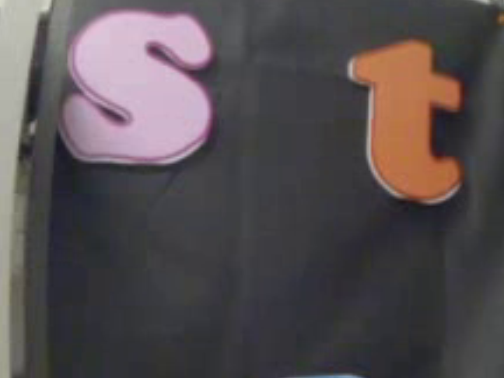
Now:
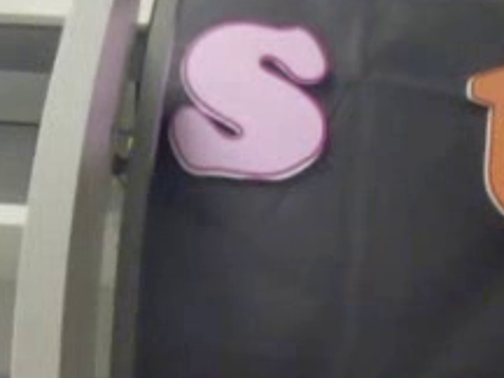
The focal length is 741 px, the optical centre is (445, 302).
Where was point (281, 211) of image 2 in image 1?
[171, 194]
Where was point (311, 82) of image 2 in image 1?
[197, 67]
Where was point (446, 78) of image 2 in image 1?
[328, 60]
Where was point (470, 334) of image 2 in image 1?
[360, 309]
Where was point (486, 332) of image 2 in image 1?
[375, 306]
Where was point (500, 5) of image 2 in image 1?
out of view
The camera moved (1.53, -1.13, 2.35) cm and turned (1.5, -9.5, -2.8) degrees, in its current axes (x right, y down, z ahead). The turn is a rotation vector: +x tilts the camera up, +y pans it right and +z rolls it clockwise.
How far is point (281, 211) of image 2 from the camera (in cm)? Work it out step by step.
Match in image 1: (171, 194)
Lens distortion: too large to triangulate
Depth ≈ 85.5 cm
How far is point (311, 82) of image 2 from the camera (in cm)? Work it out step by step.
Match in image 1: (197, 67)
Lens distortion: too large to triangulate
Depth ≈ 87.1 cm
